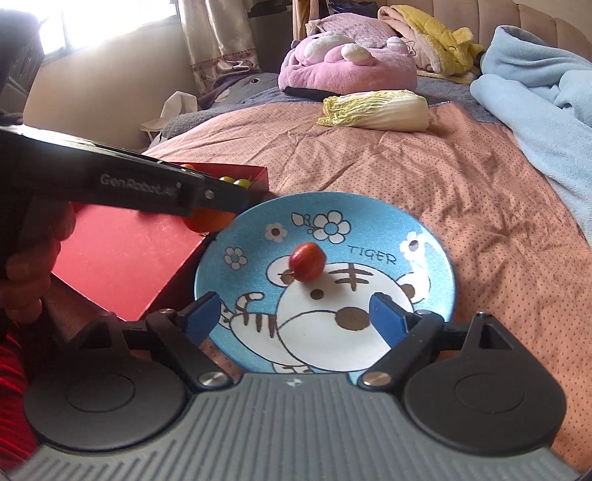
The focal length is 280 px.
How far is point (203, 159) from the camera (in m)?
0.437
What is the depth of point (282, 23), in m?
1.343
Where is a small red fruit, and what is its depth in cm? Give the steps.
Location: (307, 260)
Endpoints: (299, 282), (314, 242)
Size in the image = sqrt((314 - 299)**2 + (282 - 242)**2) = 43 px
Physical size ~ 3.4 cm
Depth = focal length * physical size / size in the image = 280 * 3.4 / 43 = 22.1 cm
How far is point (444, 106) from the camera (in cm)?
49.1
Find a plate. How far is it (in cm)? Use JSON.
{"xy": [437, 266], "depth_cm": 20.4}
